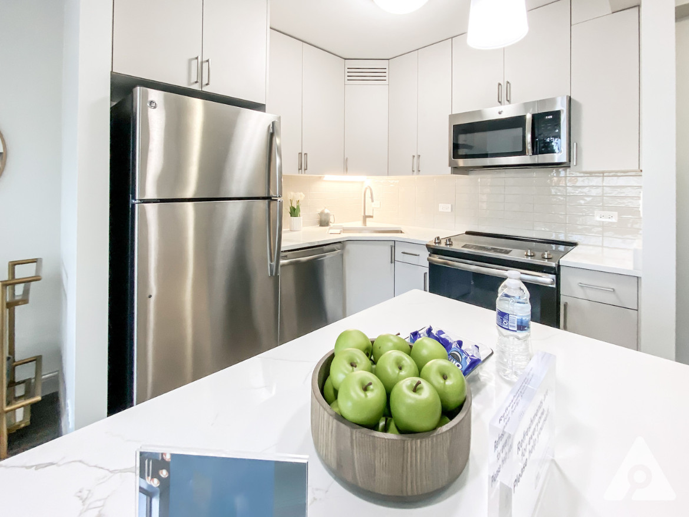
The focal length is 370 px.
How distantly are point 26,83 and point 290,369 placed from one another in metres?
2.43

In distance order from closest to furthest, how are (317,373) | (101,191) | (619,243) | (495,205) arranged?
(317,373)
(101,191)
(619,243)
(495,205)

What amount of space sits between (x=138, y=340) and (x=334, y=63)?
8.79 ft

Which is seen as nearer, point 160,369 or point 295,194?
point 160,369

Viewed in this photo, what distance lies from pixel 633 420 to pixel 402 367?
19.2 inches

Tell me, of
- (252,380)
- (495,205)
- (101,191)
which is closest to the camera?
(252,380)

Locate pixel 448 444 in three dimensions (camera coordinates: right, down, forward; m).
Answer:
(0.14, 0.25, 0.49)

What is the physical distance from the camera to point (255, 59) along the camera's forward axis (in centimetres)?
219

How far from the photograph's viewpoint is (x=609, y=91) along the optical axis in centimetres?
210

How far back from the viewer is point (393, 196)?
369 centimetres

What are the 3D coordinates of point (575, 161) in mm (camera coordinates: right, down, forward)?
(1412, -595, 2242)

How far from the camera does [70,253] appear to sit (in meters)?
1.77

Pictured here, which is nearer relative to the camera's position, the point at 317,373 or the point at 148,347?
the point at 317,373

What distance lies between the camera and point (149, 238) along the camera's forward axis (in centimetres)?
164

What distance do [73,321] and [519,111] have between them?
278cm

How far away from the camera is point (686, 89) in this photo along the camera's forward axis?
1.76 meters

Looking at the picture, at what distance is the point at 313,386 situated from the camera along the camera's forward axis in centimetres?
58

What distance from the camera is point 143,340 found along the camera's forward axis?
167 cm

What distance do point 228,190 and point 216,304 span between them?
1.95 feet

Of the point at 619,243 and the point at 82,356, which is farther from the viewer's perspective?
the point at 619,243

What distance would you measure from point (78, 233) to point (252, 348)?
1023 millimetres

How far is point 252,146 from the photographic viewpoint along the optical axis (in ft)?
6.47

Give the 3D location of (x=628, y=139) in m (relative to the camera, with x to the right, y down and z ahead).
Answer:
(1.59, -0.67, 2.06)
